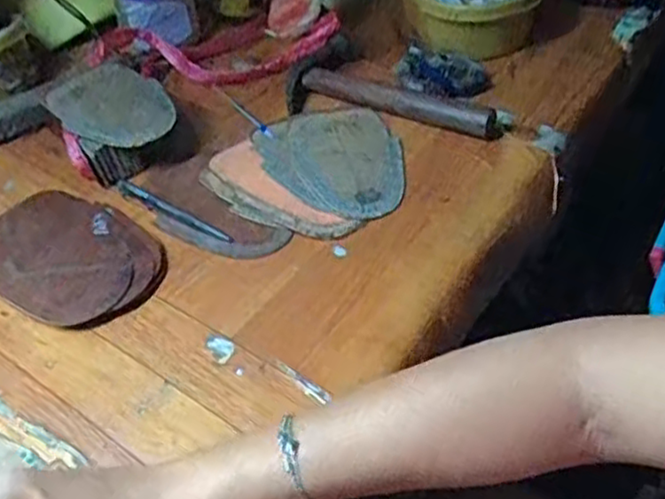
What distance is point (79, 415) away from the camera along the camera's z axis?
0.452 meters

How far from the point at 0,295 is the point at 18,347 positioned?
0.057 meters

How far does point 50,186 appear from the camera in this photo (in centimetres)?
63.8

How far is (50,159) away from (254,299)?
11.47 inches

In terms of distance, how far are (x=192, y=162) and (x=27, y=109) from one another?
0.664 ft

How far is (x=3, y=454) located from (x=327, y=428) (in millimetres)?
214

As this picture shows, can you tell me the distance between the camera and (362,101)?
0.672 m

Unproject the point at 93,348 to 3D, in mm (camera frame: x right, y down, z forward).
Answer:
(-167, 69, 494)

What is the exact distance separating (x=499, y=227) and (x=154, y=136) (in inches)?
11.93

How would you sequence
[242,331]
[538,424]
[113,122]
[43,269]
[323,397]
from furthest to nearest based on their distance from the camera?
1. [113,122]
2. [43,269]
3. [242,331]
4. [323,397]
5. [538,424]

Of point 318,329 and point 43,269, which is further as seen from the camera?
point 43,269

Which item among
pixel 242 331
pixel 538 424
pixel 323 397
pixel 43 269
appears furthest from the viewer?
pixel 43 269

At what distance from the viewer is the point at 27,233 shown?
57.4 cm

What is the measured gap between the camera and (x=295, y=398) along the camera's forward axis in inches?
17.56

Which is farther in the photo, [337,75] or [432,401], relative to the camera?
[337,75]

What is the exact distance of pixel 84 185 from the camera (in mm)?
632

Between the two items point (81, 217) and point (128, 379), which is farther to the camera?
point (81, 217)

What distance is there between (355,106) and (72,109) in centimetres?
26.2

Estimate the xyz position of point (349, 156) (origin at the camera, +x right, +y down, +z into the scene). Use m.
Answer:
(0.015, -0.081, 0.615)

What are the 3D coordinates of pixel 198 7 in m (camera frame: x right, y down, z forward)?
(-0.155, -0.279, 0.817)

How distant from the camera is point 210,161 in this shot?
63.8cm

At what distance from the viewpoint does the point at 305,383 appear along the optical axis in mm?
454

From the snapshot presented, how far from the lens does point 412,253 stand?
53.3cm
